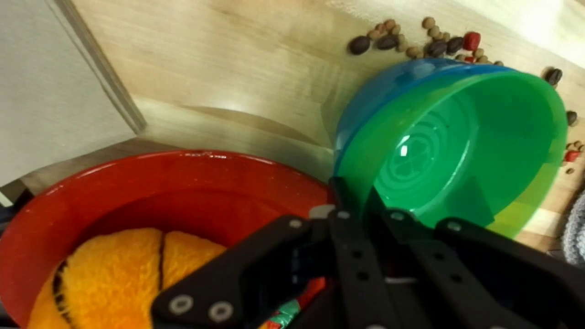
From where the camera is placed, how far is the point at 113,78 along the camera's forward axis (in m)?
0.167

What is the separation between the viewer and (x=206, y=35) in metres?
0.166

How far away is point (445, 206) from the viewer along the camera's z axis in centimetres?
22.1

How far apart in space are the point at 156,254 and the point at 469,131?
195 millimetres

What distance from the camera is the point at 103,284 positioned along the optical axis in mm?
165

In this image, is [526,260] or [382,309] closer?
[382,309]

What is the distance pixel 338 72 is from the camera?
18.7cm

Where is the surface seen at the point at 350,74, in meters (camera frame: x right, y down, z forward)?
(0.032, -0.051, 0.189)

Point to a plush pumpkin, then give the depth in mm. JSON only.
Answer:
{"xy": [133, 274], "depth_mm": 168}

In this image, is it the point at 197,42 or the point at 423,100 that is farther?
the point at 197,42

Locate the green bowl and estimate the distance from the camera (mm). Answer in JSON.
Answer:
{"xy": [516, 119], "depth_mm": 176}

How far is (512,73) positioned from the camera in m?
0.138

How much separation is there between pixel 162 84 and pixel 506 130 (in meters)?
0.189

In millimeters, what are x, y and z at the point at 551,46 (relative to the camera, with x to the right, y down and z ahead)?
(153, -70, 199)

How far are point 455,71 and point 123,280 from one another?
18.2 cm

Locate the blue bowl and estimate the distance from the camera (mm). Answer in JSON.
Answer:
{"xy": [366, 105], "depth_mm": 162}

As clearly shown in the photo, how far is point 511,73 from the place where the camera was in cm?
13.8

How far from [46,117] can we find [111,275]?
0.085 m

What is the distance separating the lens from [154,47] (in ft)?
0.543

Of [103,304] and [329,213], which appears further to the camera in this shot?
[103,304]
